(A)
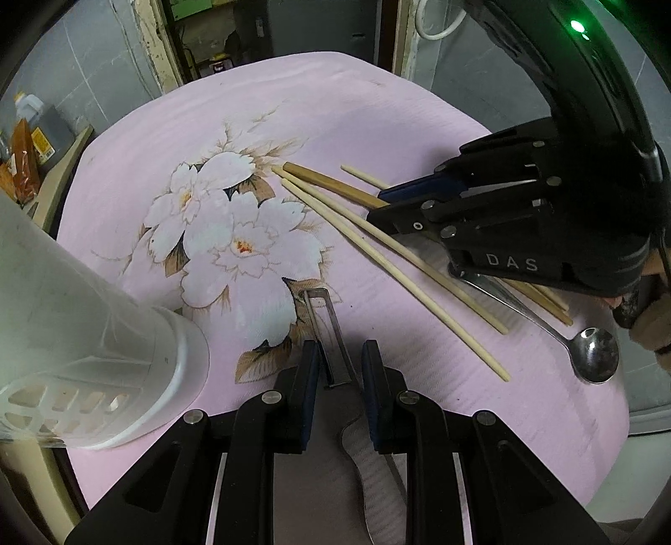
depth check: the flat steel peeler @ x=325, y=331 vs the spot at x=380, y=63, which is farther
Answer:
The spot at x=380, y=63
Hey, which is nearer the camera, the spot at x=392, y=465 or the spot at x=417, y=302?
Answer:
The spot at x=392, y=465
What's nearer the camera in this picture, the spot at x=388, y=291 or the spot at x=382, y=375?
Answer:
The spot at x=382, y=375
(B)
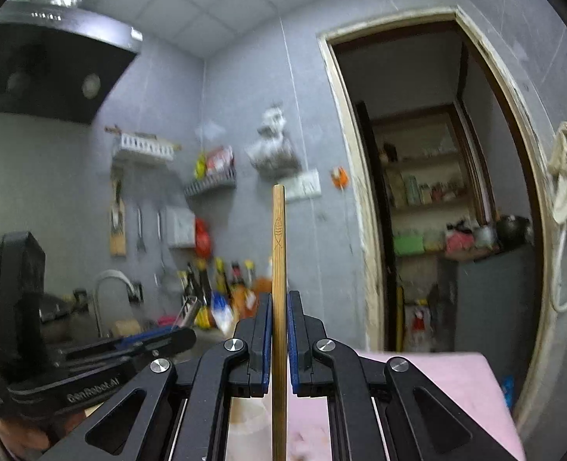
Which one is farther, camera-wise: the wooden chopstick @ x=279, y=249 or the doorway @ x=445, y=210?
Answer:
The doorway
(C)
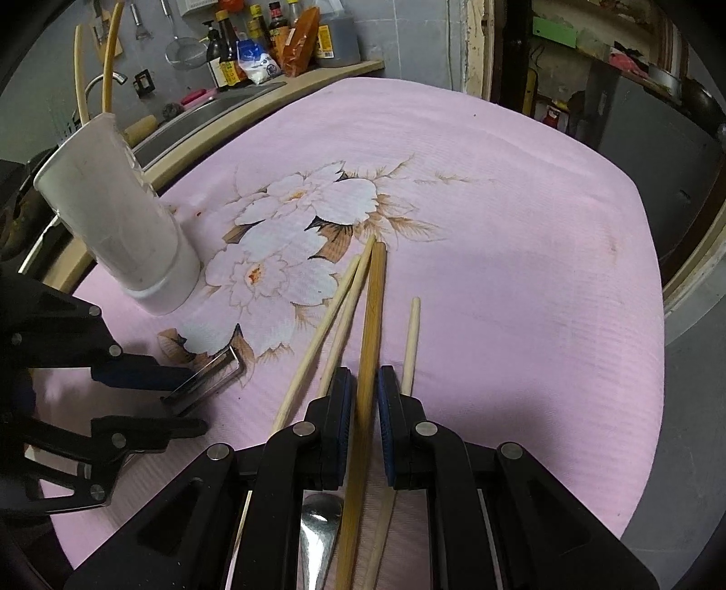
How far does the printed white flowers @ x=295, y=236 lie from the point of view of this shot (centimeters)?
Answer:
~16.9 centimeters
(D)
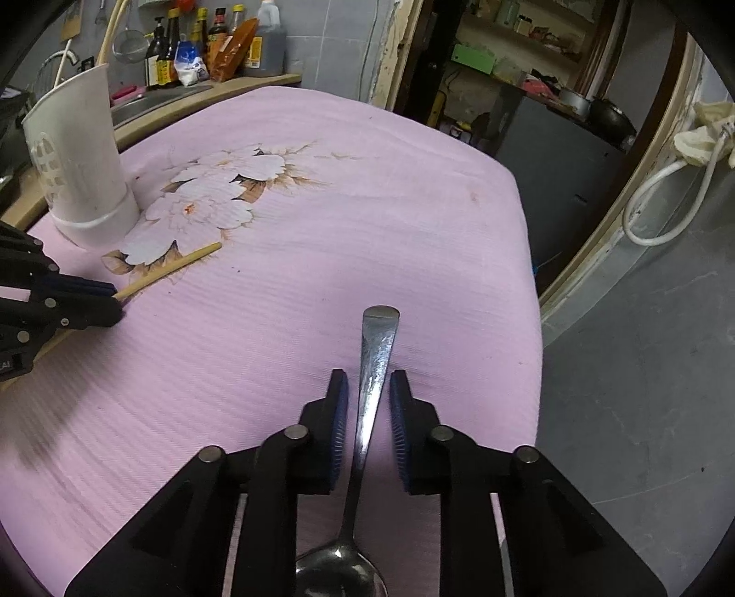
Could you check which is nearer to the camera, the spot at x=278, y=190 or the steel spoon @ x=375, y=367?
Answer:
The steel spoon @ x=375, y=367
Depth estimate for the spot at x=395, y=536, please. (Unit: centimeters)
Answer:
~8.4 centimeters
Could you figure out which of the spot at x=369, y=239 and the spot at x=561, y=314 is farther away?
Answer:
The spot at x=561, y=314
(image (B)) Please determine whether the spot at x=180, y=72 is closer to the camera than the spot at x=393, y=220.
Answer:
Yes
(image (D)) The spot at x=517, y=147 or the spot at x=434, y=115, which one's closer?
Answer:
The spot at x=517, y=147
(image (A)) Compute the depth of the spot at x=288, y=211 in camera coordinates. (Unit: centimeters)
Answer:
~15.7 centimeters
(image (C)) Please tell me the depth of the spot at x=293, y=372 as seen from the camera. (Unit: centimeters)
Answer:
~12.8 centimeters
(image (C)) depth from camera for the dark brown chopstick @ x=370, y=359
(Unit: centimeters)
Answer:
~12.3 centimeters
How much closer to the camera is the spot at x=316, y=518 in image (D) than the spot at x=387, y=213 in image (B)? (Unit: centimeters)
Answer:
141.3 centimeters
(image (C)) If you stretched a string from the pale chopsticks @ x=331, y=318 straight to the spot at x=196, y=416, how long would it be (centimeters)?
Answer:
~9.1 centimeters
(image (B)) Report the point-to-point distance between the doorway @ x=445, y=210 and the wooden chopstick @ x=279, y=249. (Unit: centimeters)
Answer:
~206.7 centimeters
